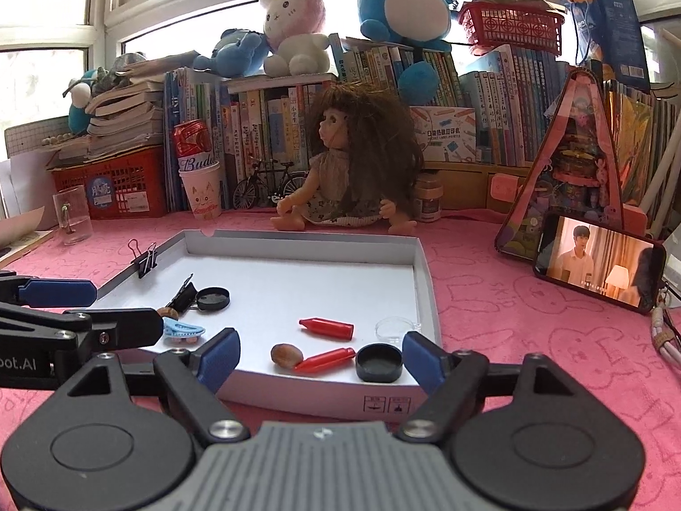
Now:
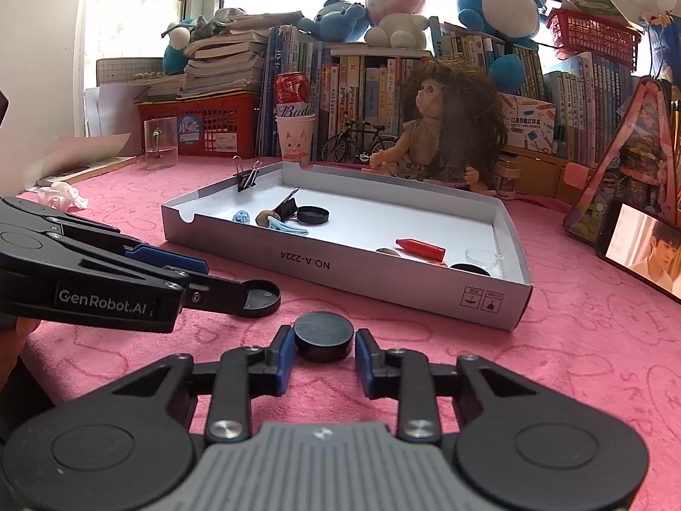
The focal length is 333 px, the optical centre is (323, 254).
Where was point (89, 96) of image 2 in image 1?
[1, 171]
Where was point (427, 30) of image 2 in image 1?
[328, 49]
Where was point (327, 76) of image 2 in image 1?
[227, 117]
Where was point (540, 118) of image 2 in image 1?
[459, 126]
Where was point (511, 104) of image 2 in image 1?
[426, 116]
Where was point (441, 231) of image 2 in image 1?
[355, 288]
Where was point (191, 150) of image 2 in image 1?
[106, 213]
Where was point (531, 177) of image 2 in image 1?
[456, 191]
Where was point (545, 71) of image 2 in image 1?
[461, 72]
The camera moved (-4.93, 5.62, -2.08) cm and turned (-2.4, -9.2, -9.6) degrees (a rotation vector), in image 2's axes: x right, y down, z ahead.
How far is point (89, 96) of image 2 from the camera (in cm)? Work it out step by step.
Match in image 1: (1, 171)
Lens distortion: too large to triangulate
Depth by eye ≈ 60.4 cm
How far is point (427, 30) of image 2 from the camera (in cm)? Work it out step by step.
Match in image 1: (328, 49)
Lens distortion: too large to triangulate
Depth by eye ≈ 54.7 cm
